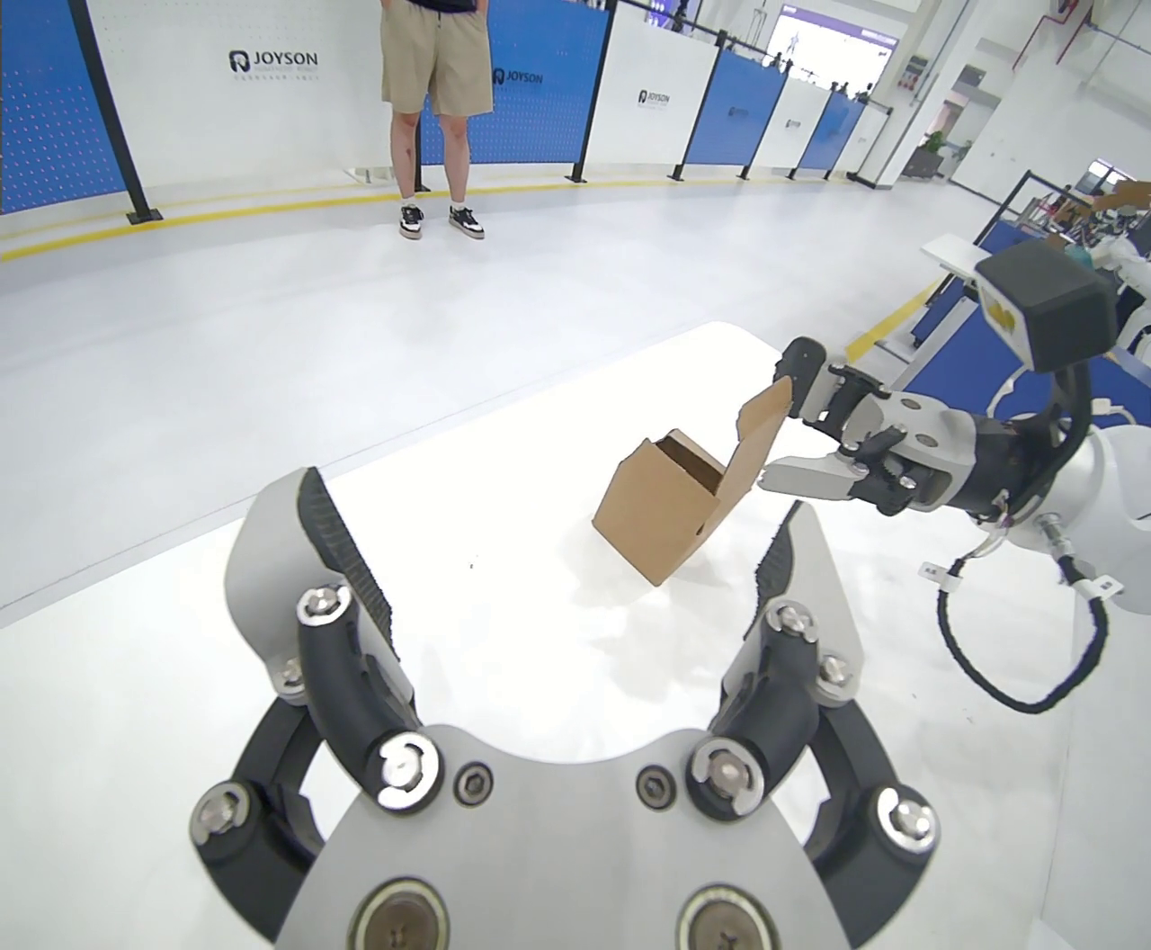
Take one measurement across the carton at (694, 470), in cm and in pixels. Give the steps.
Real size ≈ 18.4 cm
Edge pixels: (616, 549), (787, 378)
Size in pixels = √((787 - 616)² + (549 - 378)²) = 242 px
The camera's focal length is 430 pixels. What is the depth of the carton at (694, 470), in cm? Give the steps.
Distance = focal length · real size / size in pixels = 430 · 18.4 / 242 = 32.7 cm
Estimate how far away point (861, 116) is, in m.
4.866
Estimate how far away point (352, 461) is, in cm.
121.8
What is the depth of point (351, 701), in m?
0.067
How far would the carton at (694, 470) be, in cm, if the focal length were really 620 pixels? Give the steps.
Distance = focal length · real size / size in pixels = 620 · 18.4 / 242 = 47.1 cm
